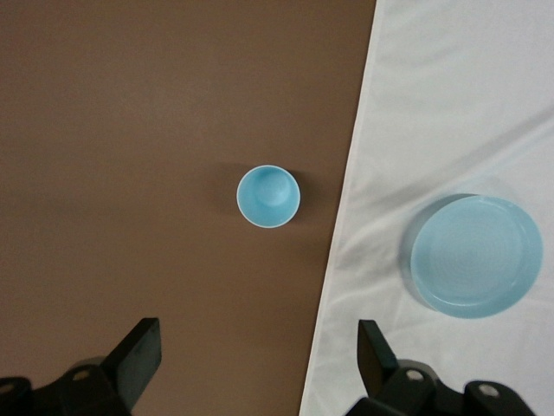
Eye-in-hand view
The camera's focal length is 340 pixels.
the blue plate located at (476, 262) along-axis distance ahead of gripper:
32.3 centimetres.
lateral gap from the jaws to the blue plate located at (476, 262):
29.9 centimetres to the right.
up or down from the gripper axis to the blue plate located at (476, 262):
Down.
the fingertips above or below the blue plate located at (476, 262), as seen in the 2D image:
Below.
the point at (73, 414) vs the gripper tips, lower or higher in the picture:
Lower.
